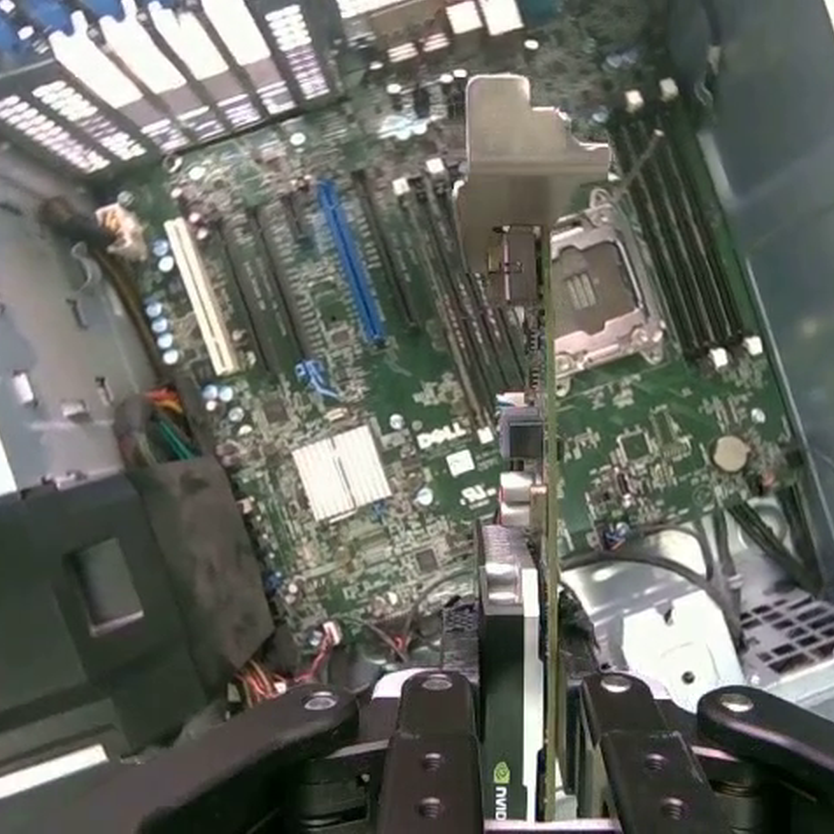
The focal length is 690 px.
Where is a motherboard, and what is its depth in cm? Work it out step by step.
Pixel: (351, 360)
Endpoints: (195, 384), (722, 222)
Span in the image = sqrt((722 - 195)^2 + (384 - 222)^2) = 551 px
Physical span: about 30.7 cm
Depth = focal length * physical span / span in the image = 690 * 30.7 / 551 = 38.4 cm
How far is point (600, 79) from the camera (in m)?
0.38
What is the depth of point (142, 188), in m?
0.38
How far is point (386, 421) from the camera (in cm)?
38.4
